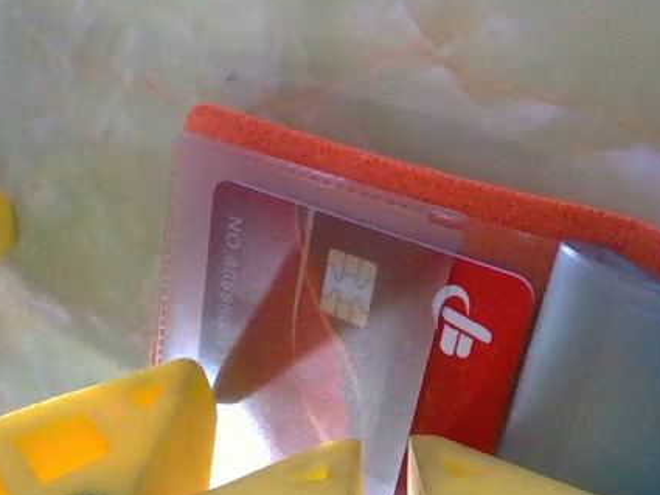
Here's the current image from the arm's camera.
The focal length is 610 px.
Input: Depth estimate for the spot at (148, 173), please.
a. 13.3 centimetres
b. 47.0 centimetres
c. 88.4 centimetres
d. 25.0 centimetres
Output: a. 13.3 centimetres
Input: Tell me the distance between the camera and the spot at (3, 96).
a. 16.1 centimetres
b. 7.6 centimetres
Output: a. 16.1 centimetres
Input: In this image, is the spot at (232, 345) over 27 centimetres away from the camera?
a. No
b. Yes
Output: a. No
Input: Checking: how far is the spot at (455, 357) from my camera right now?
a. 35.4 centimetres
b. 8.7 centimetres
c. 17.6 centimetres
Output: b. 8.7 centimetres
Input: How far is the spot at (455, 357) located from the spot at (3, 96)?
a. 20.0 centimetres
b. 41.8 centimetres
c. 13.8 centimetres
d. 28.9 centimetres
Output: c. 13.8 centimetres
